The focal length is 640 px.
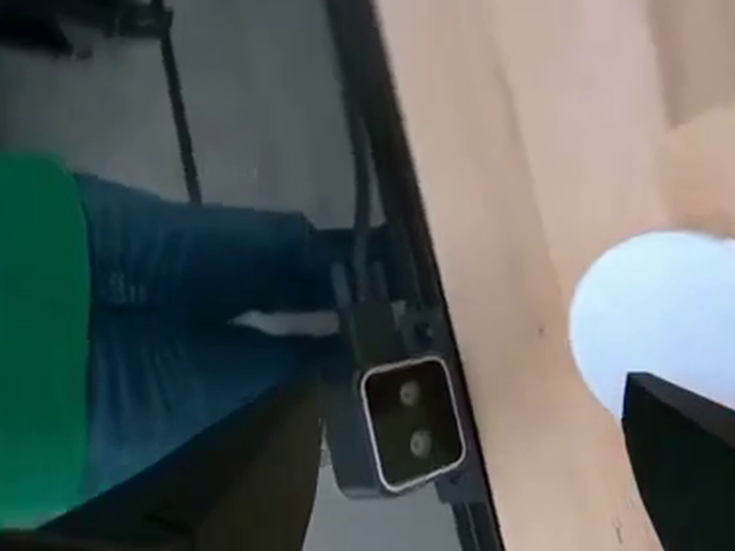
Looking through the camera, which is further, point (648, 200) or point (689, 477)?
point (648, 200)

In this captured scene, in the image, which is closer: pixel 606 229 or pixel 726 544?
pixel 726 544

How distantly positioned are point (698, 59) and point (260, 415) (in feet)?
0.558

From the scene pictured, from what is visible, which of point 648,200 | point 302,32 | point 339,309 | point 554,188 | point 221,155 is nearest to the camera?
point 648,200

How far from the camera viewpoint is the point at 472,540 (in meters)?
0.254

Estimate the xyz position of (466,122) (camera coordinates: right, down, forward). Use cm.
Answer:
(3.9, -6.0, 24.6)

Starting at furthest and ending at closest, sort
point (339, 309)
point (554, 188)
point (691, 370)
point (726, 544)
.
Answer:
point (339, 309), point (554, 188), point (691, 370), point (726, 544)

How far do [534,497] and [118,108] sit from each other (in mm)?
2165

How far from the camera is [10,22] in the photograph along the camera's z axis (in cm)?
212.0

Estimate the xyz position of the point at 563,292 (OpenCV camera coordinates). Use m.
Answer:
(0.070, 0.006, 0.219)

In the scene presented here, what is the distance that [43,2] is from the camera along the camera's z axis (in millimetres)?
1826

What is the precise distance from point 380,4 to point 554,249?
134 millimetres

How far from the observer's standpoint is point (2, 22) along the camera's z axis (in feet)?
6.911

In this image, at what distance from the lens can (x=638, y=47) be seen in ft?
0.641

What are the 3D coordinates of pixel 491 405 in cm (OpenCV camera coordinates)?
(4.9, 5.1, 24.5)

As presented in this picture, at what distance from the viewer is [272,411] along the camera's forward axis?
0.288 feet

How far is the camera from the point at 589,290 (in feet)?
0.461

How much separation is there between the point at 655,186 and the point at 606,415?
78mm

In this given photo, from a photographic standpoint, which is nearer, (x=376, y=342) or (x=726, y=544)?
(x=726, y=544)

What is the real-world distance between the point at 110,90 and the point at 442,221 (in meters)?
2.154

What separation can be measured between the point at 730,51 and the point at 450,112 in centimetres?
10.4

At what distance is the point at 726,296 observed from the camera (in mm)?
122

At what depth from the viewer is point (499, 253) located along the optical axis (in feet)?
0.780
